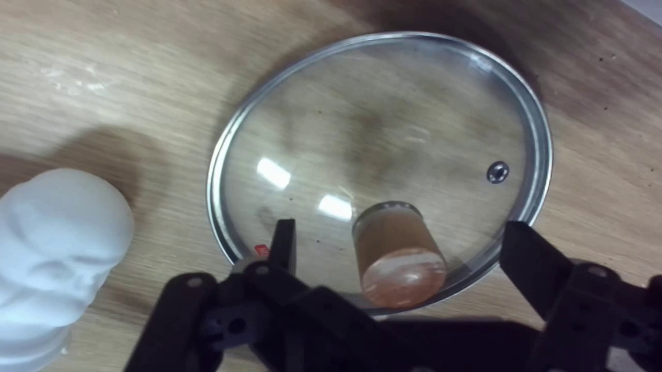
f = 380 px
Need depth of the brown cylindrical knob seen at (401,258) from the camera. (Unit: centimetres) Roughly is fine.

approx. 17 cm

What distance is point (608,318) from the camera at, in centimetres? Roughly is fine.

approx. 9 cm

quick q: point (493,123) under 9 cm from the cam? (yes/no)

no

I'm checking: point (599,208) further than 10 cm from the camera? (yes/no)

yes

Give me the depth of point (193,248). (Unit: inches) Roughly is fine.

approx. 9 in

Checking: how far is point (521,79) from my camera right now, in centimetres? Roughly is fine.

approx. 18 cm

